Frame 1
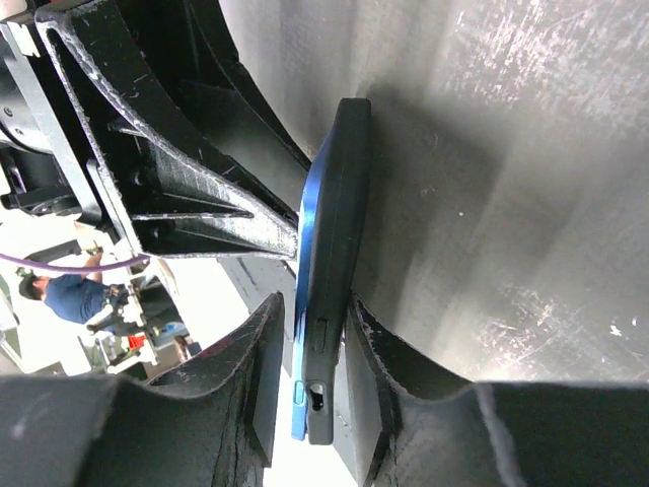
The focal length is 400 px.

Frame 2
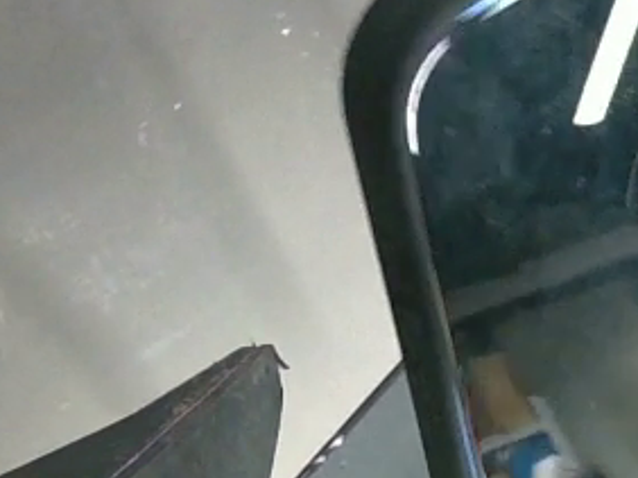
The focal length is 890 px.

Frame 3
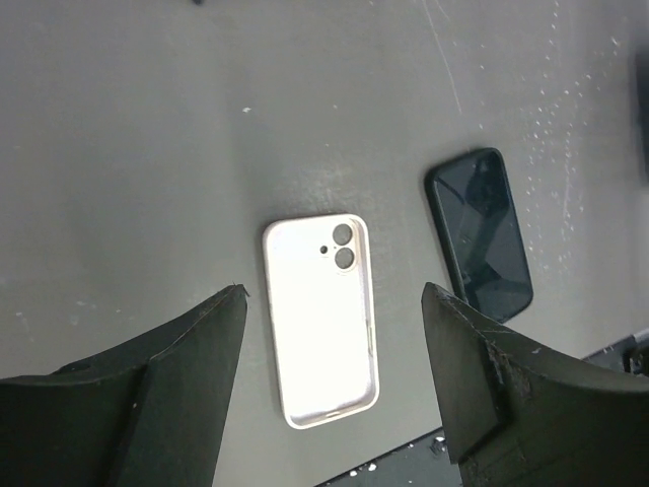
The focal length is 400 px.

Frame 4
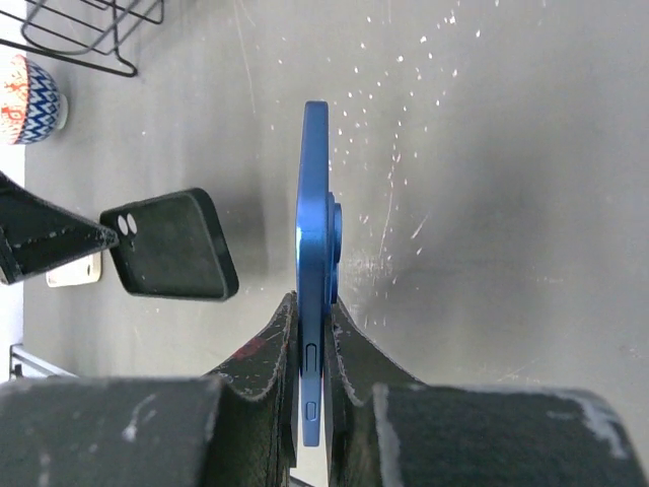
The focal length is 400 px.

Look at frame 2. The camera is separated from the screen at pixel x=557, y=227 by 0.131 m.
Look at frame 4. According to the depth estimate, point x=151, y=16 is 0.412 m from the camera.
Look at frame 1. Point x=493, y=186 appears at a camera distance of 0.121 m.
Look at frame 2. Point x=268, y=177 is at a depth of 0.315 m.
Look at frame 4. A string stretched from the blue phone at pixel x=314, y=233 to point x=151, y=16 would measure 0.437 m.
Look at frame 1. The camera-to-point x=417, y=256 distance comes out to 0.162 m.
